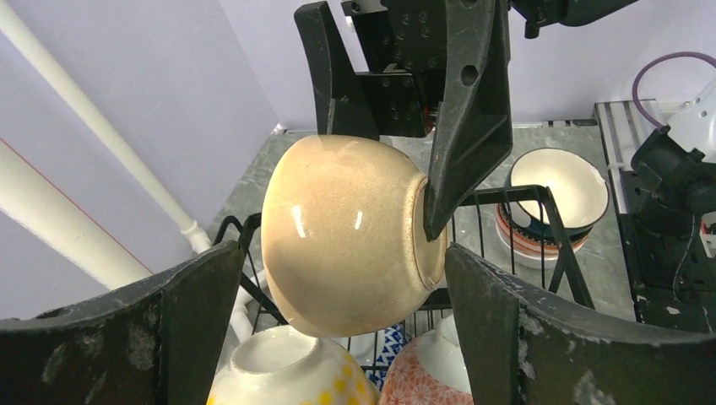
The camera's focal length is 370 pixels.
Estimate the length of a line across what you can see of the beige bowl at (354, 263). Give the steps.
True span ≈ 9.8 cm
Opposite edges: (353, 137), (353, 335)
Span in the image = 335 − 137 = 198 px
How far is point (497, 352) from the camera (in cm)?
9.3
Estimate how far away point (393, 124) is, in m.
0.255
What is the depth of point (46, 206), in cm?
19.3
